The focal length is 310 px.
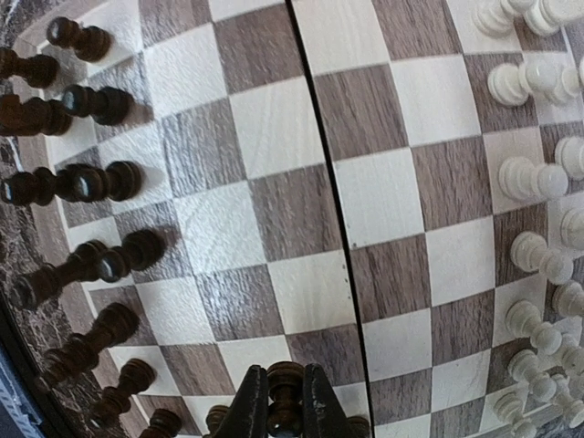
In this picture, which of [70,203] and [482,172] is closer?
[482,172]

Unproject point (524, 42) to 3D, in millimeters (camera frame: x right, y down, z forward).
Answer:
(97, -71, 85)

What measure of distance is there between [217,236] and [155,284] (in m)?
0.036

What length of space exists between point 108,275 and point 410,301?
10.9 cm

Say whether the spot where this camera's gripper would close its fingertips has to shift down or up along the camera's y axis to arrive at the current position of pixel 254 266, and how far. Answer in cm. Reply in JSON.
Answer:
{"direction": "up", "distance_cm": 3.5}

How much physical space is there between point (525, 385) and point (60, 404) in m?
0.328

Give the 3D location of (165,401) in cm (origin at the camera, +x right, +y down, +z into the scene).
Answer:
(-6.0, 9.3, 13.4)

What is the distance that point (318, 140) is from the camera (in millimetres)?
102

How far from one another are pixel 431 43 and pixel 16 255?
0.850ft

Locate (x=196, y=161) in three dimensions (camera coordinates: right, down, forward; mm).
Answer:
(-31, -21, 108)

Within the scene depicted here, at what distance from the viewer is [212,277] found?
0.117m

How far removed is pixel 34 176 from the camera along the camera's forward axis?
8.4cm

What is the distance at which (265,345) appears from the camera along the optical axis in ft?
0.393

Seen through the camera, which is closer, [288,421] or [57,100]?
[288,421]

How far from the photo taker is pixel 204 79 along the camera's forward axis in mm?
102

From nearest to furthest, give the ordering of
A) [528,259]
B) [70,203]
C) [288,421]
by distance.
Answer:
[288,421] → [528,259] → [70,203]

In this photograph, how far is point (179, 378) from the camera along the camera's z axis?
129 mm

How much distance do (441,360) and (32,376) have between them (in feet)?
0.980

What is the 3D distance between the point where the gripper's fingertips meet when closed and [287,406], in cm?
2.2

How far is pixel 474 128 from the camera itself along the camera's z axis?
9.5cm

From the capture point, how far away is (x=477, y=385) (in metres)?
0.114

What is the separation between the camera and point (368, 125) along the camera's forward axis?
0.100m

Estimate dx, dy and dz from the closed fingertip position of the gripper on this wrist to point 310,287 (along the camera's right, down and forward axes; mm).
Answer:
(10, -27, 19)

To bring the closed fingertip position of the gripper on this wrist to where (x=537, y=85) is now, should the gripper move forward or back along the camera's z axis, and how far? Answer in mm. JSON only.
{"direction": "back", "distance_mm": 25}

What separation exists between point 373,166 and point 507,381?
0.418ft

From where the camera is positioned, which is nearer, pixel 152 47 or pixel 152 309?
pixel 152 47

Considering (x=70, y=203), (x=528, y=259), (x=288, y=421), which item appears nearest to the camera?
(x=288, y=421)
